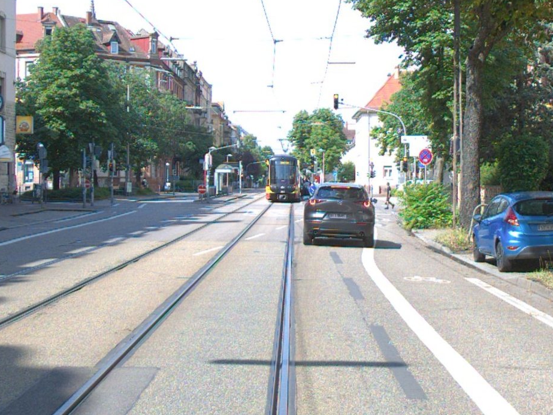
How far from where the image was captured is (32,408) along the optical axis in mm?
6599

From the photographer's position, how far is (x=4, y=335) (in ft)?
32.0

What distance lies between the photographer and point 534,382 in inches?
300

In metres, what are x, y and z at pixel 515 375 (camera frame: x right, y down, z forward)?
(1.98, 1.32, 7.97)

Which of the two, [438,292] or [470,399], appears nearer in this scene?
[470,399]

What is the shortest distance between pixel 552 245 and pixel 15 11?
48.8 m

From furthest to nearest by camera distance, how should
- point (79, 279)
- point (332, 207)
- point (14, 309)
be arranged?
point (332, 207), point (79, 279), point (14, 309)

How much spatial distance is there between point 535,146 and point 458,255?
15.5m

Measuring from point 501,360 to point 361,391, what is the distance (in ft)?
6.67

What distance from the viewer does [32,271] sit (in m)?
16.7

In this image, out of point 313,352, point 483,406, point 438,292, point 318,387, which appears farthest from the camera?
point 438,292

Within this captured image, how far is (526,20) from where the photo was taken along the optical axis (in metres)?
24.5

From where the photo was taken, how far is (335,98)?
184ft

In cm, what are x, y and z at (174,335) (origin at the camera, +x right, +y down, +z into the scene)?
(-101, 121, 967)

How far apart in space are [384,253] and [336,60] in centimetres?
3916

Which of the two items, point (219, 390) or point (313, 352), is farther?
point (313, 352)

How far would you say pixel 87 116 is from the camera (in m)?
77.4

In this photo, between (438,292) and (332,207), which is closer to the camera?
(438,292)

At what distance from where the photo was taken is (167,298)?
42.4 ft

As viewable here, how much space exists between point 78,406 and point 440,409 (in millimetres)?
2521

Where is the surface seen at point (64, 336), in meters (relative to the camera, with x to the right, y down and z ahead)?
(-2.08, 1.20, 9.59)

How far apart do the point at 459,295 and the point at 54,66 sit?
69400 millimetres

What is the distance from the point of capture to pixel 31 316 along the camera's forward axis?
438 inches
